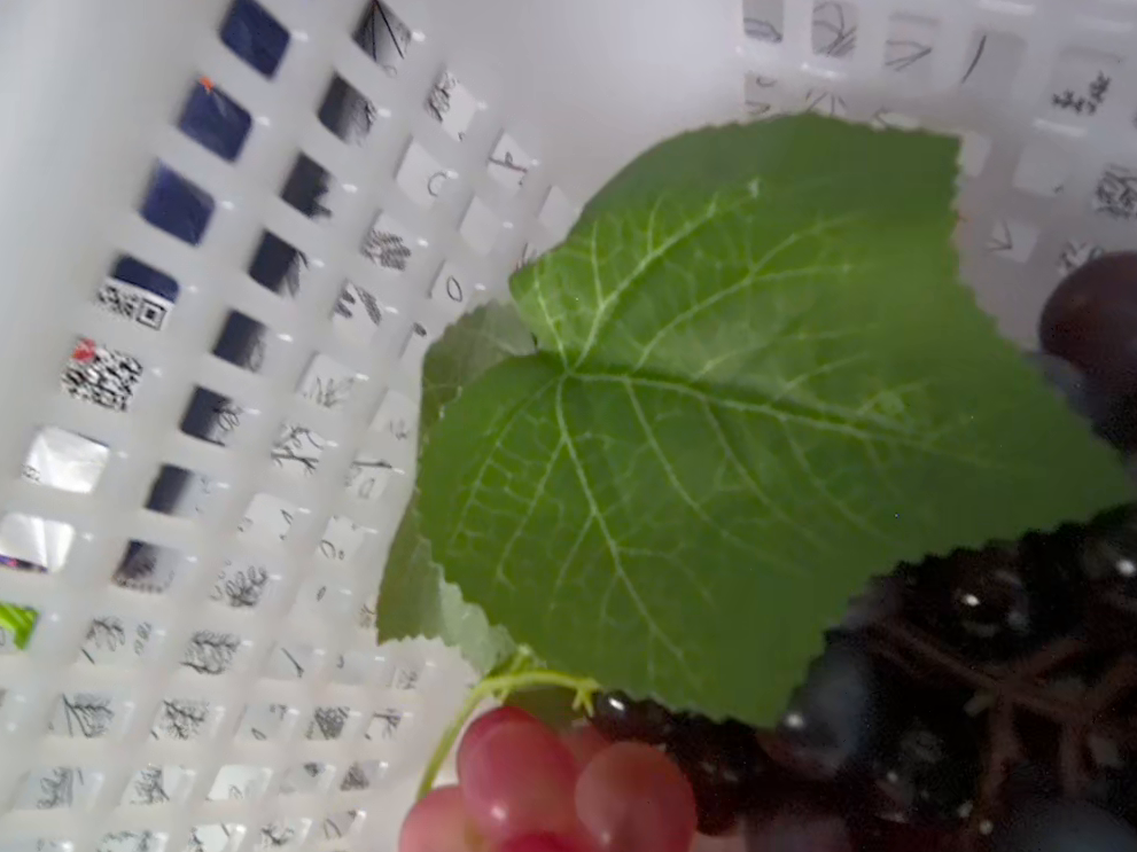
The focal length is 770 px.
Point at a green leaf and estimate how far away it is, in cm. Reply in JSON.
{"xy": [770, 421], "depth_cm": 8.8}
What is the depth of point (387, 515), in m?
0.132
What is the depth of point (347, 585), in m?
0.132
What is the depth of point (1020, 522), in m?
0.079
